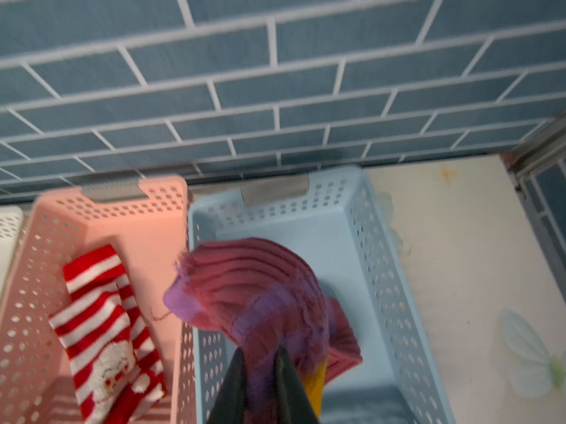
| required lateral move for the pink basket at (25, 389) | left |
| approach-axis distance from fingertips to the fuzzy red-white striped sock at (96, 268) | 21cm |
| Aim at the pink basket image vertical direction | down |
| the pink basket depth along approach from the fingertips | 10cm |
